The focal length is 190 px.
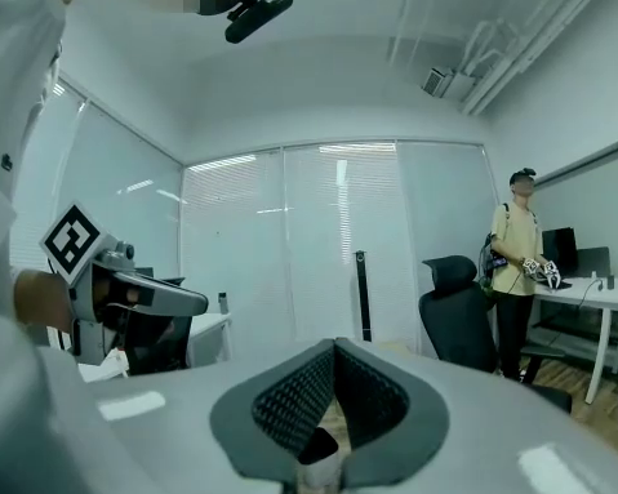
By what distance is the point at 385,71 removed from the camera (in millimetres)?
1805

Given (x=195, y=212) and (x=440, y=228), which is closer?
(x=440, y=228)

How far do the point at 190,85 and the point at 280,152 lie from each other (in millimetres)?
1871

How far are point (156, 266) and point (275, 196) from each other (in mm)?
1293

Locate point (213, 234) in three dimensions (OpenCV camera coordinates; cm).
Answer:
(-95.2, -12.5, 188.0)

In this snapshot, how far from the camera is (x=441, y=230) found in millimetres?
1626

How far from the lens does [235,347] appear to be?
5.795ft

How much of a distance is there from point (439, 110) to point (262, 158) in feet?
6.970

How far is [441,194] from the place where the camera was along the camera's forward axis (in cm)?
165.3

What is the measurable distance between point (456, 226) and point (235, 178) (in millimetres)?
2281

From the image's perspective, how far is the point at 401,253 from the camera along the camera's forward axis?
5.449 feet

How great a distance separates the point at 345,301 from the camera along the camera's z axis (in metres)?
1.691

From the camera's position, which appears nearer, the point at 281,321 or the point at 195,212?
the point at 281,321

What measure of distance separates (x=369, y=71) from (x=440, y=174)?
1.559 m

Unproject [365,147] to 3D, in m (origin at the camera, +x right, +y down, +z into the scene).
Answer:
(0.553, -1.009, 1.782)

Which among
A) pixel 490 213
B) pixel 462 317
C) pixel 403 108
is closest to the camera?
pixel 462 317

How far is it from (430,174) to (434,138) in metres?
0.454

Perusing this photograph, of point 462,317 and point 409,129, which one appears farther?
point 409,129

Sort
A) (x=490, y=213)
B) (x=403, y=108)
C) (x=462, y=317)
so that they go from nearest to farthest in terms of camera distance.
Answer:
(x=462, y=317)
(x=490, y=213)
(x=403, y=108)

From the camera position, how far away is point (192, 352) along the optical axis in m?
1.814

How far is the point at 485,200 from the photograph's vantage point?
1.579 metres

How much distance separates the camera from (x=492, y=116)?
1.509m

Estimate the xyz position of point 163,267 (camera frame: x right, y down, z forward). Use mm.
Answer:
(-1399, 197, 1683)
